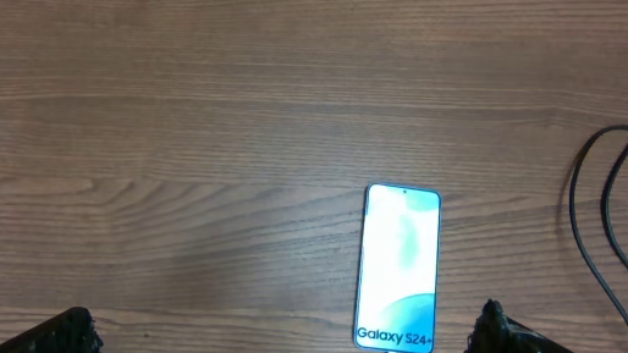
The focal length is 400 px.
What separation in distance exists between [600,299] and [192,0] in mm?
535

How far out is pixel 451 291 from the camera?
394 mm

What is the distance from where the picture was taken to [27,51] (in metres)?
0.404

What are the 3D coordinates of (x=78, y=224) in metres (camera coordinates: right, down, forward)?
(-0.227, 0.046, 0.366)

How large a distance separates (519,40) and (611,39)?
0.114 meters

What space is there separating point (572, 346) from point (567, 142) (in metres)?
0.213

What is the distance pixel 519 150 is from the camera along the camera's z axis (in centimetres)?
44.2

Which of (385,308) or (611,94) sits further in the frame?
(611,94)

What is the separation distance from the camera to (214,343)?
0.354 meters

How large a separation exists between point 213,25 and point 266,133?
140 millimetres

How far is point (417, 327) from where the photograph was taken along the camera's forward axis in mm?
372

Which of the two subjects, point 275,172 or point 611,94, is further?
point 611,94

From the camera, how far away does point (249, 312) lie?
365mm

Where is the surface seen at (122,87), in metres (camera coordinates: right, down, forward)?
(-0.201, -0.093, 0.406)

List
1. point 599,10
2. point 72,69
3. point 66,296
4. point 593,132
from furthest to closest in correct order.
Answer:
1. point 599,10
2. point 593,132
3. point 72,69
4. point 66,296

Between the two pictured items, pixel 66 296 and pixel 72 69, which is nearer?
pixel 66 296

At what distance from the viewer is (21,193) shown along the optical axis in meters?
0.367

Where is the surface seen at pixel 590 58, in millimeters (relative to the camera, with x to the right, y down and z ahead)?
(322, -138, 483)

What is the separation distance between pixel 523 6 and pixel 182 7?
0.398 metres

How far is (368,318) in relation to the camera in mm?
370

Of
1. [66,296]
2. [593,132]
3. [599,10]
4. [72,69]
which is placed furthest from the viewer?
[599,10]

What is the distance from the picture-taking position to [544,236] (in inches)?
16.56

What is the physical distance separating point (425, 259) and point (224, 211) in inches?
7.96
